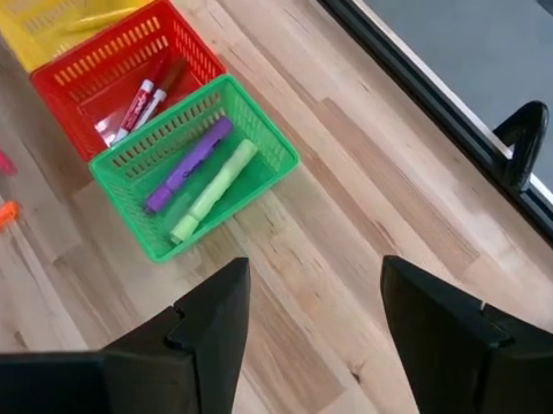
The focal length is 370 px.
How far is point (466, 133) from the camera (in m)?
0.378
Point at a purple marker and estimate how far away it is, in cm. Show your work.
Location: (220, 130)
Opposite edges: (146, 212), (228, 120)
Size in pixels = sqrt((228 - 146)^2 + (212 - 120)^2) = 123 px
True size ≈ 12.1 cm
Distance from the camera = focal length * true size / size in pixels = 370 * 12.1 / 123 = 36.4 cm
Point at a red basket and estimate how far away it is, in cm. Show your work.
Location: (86, 84)
Opposite edges: (57, 118), (193, 30)
Size in pixels = sqrt((193 - 57)^2 + (118 - 30)^2) = 162 px
True size ≈ 15.2 cm
Distance from the camera = focal length * true size / size in pixels = 370 * 15.2 / 162 = 34.7 cm
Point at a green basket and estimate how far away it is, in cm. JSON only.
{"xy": [133, 167], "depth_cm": 35.6}
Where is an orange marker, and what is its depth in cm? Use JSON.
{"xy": [2, 216], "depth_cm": 36.0}
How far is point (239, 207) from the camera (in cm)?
31.0
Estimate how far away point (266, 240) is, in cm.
36.3
